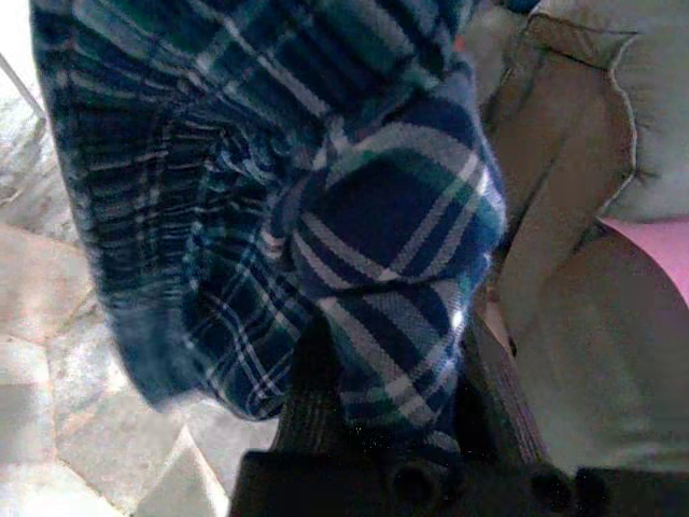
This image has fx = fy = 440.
how much deeper in the frame is point column 103, row 378 than point column 650, row 353
Measure in mm. Roughly is fine. Tell me briefly.
Answer: Roughly 316 millimetres farther from the camera.
how much deeper in the frame is point column 43, row 155 than point column 163, row 70
Measure in mm. Roughly is fine. Tell me briefly.
Answer: Roughly 950 millimetres farther from the camera.
If I'm looking through this camera, how far away is point column 434, row 407? Measure in mm. Roughly is fine. Tell me briefly.
Answer: 62 millimetres or so.
distance point column 498, row 499 and point column 103, row 378
Measure in mm. Roughly is fine. Answer in a sentence.
Answer: I'd say 814 millimetres.
What's the z-distance of point column 498, row 499 from the camera? Measure in mm. Roughly is fine. Tell me briefly.
Answer: Close to 59 millimetres.
Roughly how far is point column 650, row 353 from point column 341, row 400 in the actual scene? Measure in mm. Roughly is fine. Tell me briefly.
Answer: Looks like 459 millimetres.
Need depth of point column 341, row 400 from the camera. Measure in mm. Roughly is fine. Tell me briefly.
Answer: Looks like 63 millimetres.
